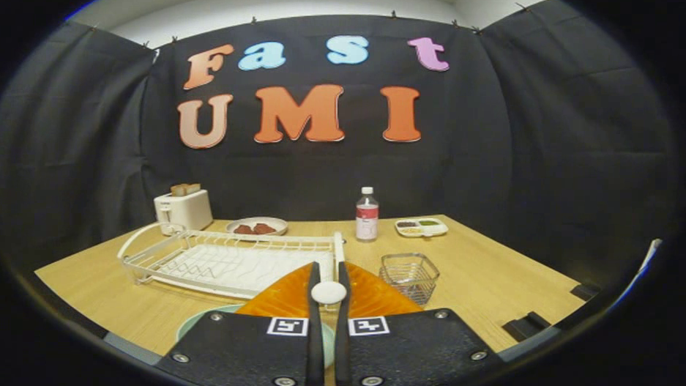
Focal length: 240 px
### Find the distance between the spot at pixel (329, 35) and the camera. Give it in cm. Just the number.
79.3

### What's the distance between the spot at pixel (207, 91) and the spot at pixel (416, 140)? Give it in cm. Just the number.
89.3

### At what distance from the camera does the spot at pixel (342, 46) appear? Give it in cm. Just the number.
80.5

